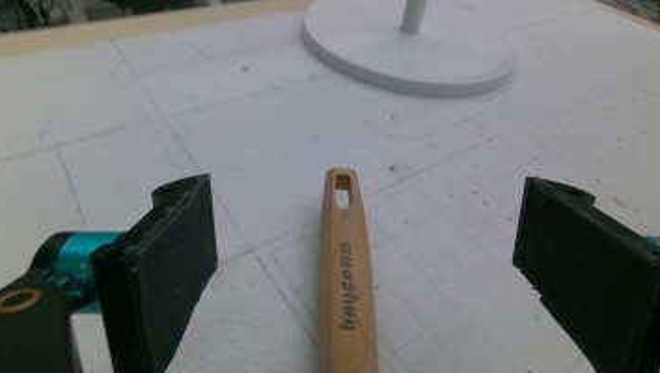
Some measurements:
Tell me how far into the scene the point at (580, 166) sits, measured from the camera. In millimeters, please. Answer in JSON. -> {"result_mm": 282}
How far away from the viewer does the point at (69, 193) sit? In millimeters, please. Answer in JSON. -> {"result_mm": 217}
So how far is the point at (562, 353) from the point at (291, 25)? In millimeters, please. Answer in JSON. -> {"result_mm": 355}
